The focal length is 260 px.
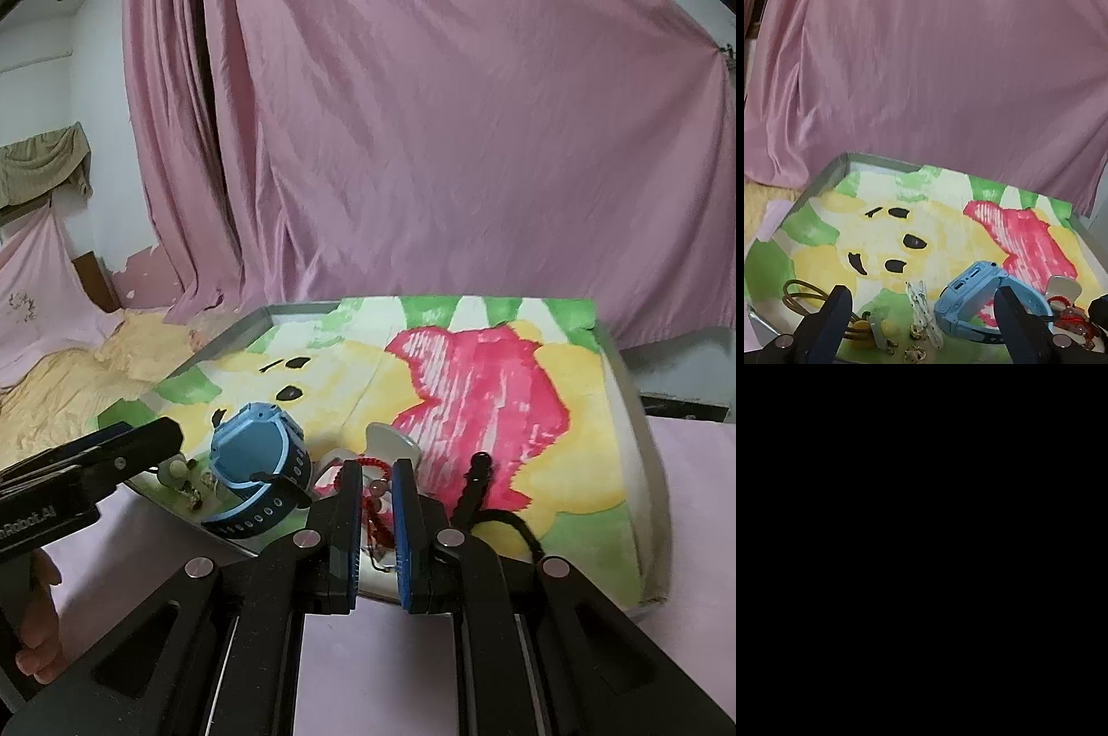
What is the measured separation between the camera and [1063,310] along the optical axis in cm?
15.8

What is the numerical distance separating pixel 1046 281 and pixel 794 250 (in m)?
0.247

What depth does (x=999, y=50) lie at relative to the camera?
846 mm

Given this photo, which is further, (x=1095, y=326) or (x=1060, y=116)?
(x=1060, y=116)

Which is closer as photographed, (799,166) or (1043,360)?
(1043,360)

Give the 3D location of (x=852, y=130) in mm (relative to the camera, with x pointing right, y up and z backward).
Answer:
(-251, 181, -848)

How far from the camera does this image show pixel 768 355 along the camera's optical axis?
5.5cm

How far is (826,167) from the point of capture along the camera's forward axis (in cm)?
26.1

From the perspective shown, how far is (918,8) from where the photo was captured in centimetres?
76.0

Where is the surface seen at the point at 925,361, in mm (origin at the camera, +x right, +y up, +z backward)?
(0, -110, -131)

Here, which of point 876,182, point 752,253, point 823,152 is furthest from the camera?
point 823,152

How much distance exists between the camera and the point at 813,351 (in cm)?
6.3

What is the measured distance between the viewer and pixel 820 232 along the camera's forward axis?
8.11 inches

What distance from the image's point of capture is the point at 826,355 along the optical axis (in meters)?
0.070

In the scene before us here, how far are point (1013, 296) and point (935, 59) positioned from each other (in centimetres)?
88.7

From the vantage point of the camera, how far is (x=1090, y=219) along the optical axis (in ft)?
4.204

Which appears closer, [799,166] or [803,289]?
[803,289]

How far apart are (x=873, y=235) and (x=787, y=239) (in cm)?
8.7

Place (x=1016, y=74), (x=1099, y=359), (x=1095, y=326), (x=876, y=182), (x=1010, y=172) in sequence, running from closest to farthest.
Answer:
(x=1099, y=359)
(x=1095, y=326)
(x=876, y=182)
(x=1016, y=74)
(x=1010, y=172)

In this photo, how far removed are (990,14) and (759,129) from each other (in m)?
0.915

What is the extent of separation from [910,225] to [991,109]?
0.787 metres

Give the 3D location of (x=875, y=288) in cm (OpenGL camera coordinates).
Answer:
(-3.8, -7.9, -17.7)

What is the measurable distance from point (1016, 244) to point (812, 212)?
0.229m
